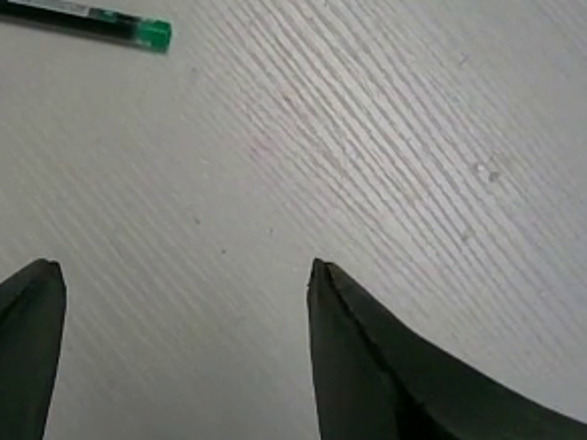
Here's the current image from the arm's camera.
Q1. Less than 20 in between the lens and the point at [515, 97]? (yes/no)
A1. yes

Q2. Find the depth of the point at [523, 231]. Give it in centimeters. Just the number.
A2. 27

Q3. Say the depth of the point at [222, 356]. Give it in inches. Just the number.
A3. 11

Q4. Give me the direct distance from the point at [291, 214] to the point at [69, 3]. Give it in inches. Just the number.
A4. 4

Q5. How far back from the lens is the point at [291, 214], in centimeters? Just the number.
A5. 27

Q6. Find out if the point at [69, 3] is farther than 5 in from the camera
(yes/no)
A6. yes

